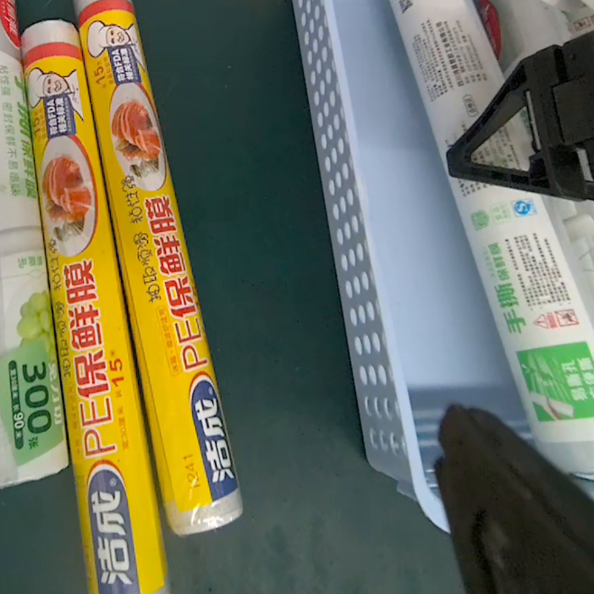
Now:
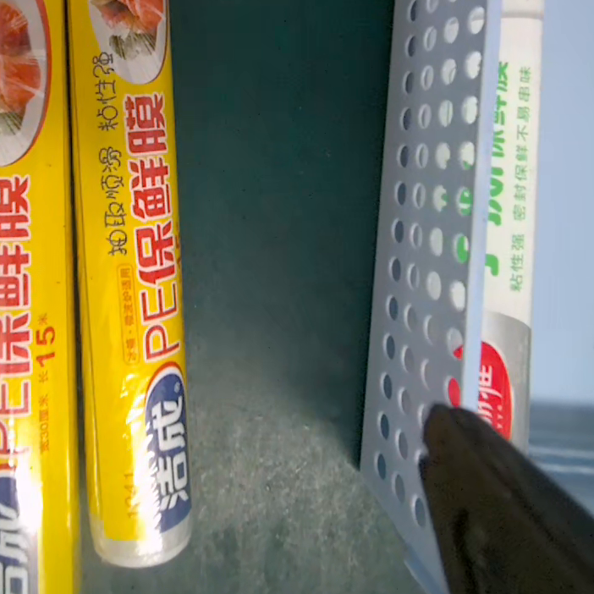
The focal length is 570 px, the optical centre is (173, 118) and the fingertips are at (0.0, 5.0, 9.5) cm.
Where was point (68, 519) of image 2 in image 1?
[148, 502]
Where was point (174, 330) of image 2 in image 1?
[202, 350]
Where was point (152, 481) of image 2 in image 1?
[203, 459]
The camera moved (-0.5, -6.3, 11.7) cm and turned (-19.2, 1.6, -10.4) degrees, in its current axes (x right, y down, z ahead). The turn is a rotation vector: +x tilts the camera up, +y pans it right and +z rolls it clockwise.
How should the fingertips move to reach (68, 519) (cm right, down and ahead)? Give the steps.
Same point in image 1: (148, 502)
Lens distortion: small
Corrected for the turn = (148, 502) rotated by (19.2, -1.6, 10.4) degrees = (93, 260)
Disparity in y = 260 - 519 = -259 px
Pixels from centre = 260 - 118 = 142 px
Depth = (focal length * move down - pixels from centre * move ahead) / disparity = (570 * (-6.3) - 142 * 11.7) / (-259) = (-3591 - 1661.4) / (-259) = -5252.4 / (-259) = 20.3 cm
Right of the camera ≈ -3.7 cm
Down from the camera ≈ 13.4 cm
Offset = (right, down, depth) - fingertips = (-3.7, 13.4, 20.3) - (0.0, 5.0, 9.5) = (-3.7, 8.4, 10.8) cm
Between the fingers? no
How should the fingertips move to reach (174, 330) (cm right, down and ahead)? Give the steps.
Same point in image 1: (202, 350)
Lens distortion: small
Corrected for the turn = (202, 350) rotated by (19.2, -1.6, 10.4) degrees = (162, 148)
Disparity in y = 148 - 330 = -182 px
Pixels from centre = 148 - 118 = 30 px
Depth = (focal length * move down - pixels from centre * move ahead) / disparity = (570 * (-6.3) - 30 * 11.7) / (-182) = (-3591 - 351) / (-182) = -3942 / (-182) = 21.7 cm
Right of the camera ≈ 0.1 cm
Down from the camera ≈ 7.6 cm
Offset = (right, down, depth) - fingertips = (0.1, 7.6, 21.7) - (0.0, 5.0, 9.5) = (0.1, 2.6, 12.2) cm
Between the fingers? no
